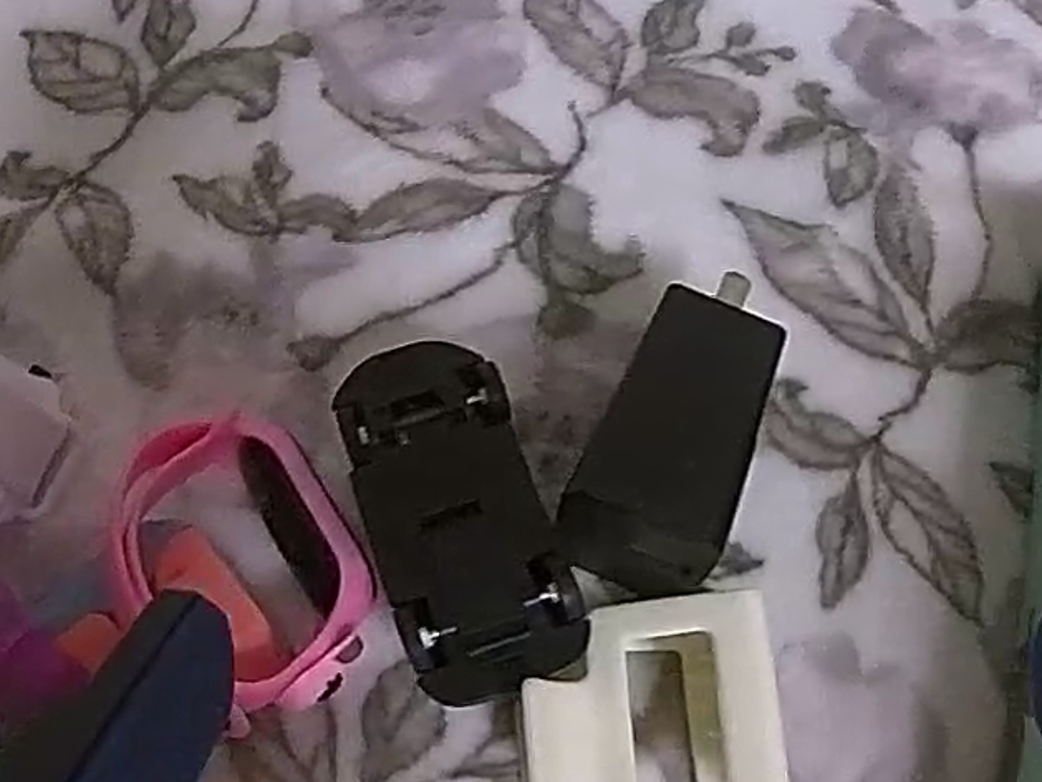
Which object lies further away from the lens, the black adapter at pixel (651, 499) or the flowered blanket at pixel (201, 43)? -> The flowered blanket.
How long is the black adapter at pixel (651, 499) physically? A rough figure will do. -> About 59mm.
the black adapter at pixel (651, 499), width
A rough figure will do. -> About 28mm.
What's the straight distance from the flowered blanket at pixel (201, 43) over to the black adapter at pixel (651, 499)? A rough figure will do. -> About 181mm.
